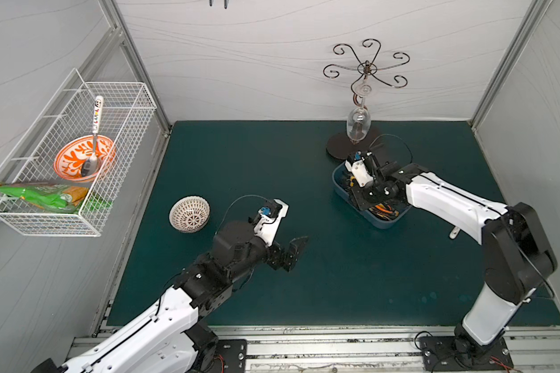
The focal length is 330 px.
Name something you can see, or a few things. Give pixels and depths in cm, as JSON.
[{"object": "orange patterned plate", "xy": [68, 159], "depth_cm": 68.4}, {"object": "clear wine glass", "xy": [358, 122], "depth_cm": 96.4}, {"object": "black metal glass stand", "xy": [340, 148], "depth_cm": 115.2}, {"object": "green plastic package", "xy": [74, 198], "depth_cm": 57.1}, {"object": "white perforated bowl", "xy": [188, 214], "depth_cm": 97.4}, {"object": "white wire basket", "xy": [69, 169], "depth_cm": 67.6}]
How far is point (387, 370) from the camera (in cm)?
74.2
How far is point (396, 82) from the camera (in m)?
0.893
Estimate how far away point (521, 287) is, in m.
0.479
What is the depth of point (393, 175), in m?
0.677
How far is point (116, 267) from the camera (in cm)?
94.0
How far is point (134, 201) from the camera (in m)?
1.068
